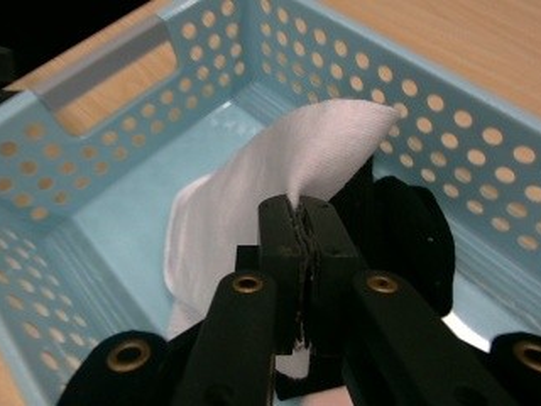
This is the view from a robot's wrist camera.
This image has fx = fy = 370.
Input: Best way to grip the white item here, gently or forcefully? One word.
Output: Gently
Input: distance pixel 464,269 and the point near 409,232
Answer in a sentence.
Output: It comes to 46 mm.
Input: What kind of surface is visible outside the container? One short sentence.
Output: It's a light wood-grain surface.
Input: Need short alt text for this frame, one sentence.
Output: A black gripper holds white fabric over a light blue perforated plastic basket with a dark item inside.
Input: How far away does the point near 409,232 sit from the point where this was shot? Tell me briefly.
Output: About 192 mm from the camera.
